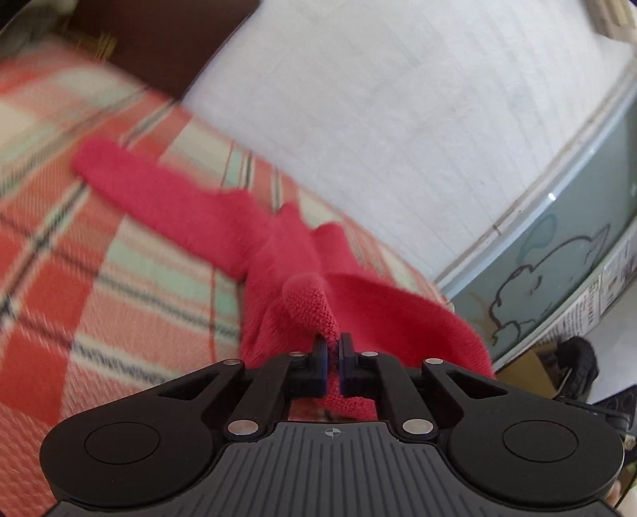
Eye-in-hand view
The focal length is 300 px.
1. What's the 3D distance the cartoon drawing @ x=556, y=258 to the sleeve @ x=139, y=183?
approximately 52.7 in
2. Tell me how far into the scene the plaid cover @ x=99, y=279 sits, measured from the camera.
approximately 5.1 in
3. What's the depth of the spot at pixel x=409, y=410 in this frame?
approximately 2.6 in
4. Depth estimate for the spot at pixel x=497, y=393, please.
approximately 2.8 in
